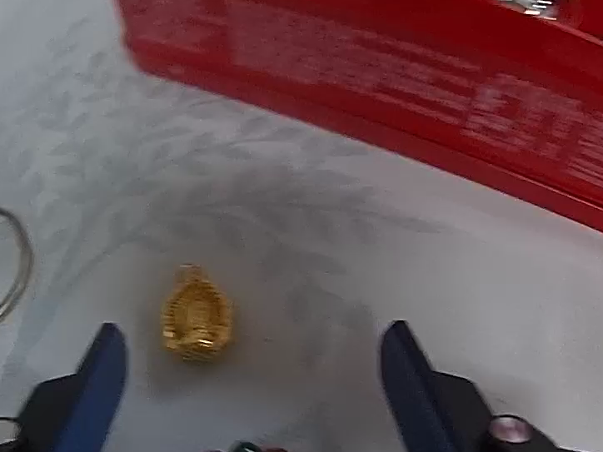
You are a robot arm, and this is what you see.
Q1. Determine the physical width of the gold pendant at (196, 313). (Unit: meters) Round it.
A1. I'd estimate 0.02 meters.

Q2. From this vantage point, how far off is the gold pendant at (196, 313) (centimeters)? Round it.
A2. Close to 14 centimeters.

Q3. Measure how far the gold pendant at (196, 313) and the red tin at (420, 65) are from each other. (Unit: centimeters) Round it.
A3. Approximately 9 centimeters.

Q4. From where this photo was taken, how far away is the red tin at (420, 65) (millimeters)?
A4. The camera is 138 millimeters from the red tin at (420, 65).

